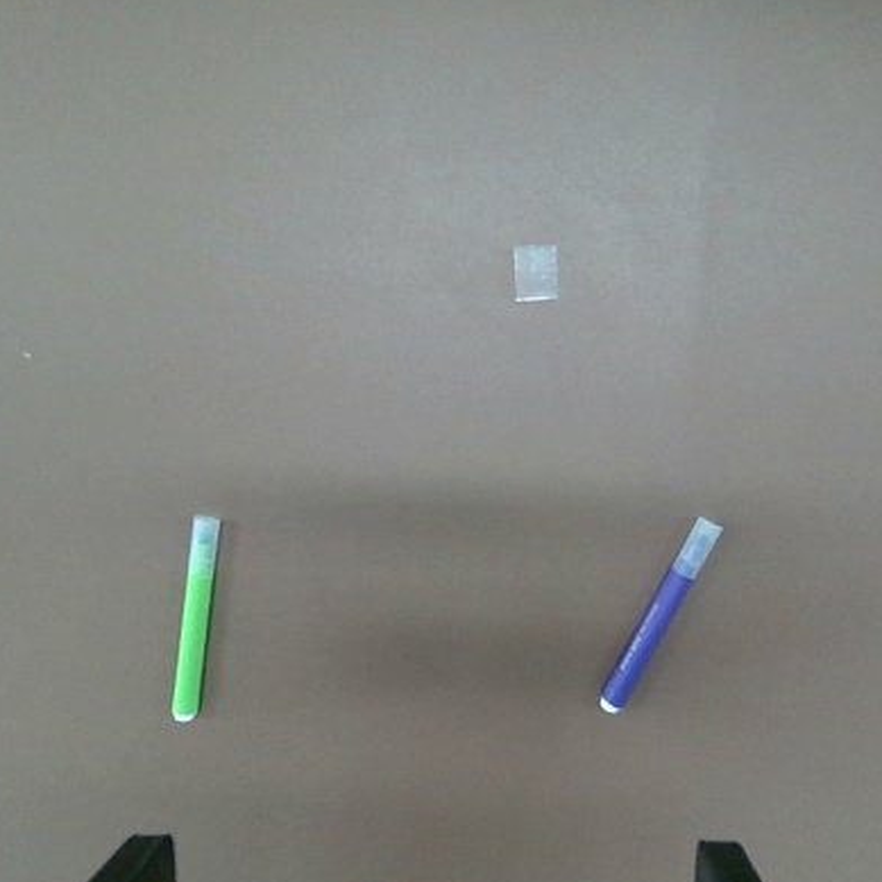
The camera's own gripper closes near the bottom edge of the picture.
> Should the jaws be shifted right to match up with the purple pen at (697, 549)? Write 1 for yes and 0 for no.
1
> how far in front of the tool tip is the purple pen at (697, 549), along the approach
Estimated 37.5 centimetres.
